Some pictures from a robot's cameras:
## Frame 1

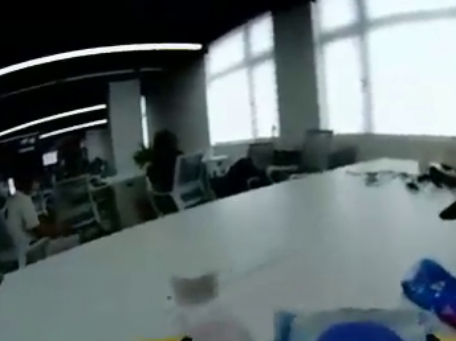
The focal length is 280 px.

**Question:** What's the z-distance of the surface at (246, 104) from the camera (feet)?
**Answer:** 12.9

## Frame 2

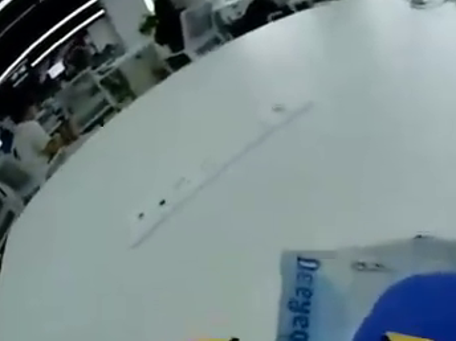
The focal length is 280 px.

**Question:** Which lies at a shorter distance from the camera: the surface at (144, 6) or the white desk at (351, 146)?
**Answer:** white desk at (351, 146)

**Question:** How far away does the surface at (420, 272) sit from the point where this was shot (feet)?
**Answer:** 0.5

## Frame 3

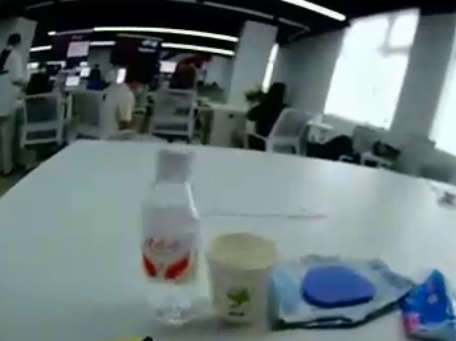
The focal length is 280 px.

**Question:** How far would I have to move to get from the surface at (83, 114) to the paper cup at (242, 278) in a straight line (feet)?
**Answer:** 8.6

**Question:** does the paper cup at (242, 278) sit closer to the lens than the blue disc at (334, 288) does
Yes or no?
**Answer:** yes

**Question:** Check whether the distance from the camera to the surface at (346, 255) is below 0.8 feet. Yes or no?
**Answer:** no

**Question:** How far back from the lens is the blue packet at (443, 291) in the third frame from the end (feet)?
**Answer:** 0.9

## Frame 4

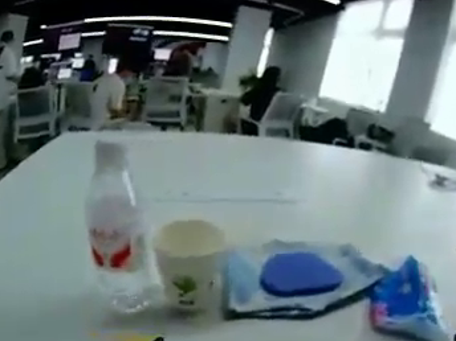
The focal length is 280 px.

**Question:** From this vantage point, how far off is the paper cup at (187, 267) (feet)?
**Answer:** 0.8

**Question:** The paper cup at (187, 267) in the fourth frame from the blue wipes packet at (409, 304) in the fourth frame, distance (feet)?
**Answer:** 0.9

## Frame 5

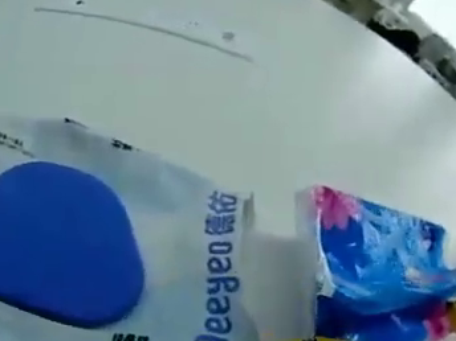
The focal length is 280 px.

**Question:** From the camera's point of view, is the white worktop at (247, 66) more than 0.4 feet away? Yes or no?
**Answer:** yes

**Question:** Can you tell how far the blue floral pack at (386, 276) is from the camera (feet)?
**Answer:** 0.4

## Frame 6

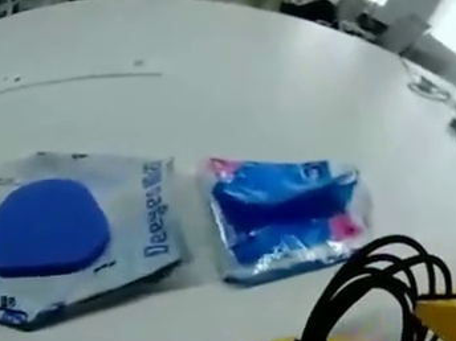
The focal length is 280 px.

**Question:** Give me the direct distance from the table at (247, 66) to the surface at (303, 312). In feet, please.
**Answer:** 1.2

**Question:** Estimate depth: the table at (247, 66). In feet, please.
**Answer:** 1.4

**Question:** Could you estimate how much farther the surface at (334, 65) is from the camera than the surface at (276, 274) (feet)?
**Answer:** 1.3

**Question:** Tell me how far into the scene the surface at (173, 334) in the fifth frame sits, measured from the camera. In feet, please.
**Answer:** 0.3

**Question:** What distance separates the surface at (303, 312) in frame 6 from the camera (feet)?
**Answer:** 0.5

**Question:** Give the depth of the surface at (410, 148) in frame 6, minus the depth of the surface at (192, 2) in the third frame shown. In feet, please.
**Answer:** -13.3

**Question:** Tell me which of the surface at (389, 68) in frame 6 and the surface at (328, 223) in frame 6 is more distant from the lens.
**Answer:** surface at (389, 68) in frame 6

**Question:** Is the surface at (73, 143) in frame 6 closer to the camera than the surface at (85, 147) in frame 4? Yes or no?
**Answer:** yes

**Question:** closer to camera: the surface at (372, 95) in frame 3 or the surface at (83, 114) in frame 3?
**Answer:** surface at (83, 114) in frame 3

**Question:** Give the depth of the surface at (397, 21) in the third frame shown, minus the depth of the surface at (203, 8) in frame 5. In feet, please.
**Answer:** 8.5

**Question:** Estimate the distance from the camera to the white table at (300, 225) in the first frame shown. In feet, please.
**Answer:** 2.4

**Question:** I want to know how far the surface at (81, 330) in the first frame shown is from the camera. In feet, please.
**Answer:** 1.3

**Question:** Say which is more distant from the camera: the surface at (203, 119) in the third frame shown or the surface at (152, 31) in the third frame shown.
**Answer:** surface at (152, 31) in the third frame shown

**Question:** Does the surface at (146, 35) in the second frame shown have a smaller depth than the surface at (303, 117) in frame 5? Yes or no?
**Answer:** no

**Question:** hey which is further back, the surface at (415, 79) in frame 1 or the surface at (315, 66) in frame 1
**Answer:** surface at (315, 66) in frame 1

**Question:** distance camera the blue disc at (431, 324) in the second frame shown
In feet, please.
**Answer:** 0.4

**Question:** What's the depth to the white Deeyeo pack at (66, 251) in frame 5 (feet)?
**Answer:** 0.4

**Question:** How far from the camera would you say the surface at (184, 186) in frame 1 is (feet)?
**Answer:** 9.2

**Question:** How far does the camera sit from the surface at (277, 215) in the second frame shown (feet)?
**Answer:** 0.8

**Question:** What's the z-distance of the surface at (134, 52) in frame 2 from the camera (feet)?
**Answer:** 8.6

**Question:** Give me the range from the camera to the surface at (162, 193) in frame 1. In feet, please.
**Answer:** 9.2

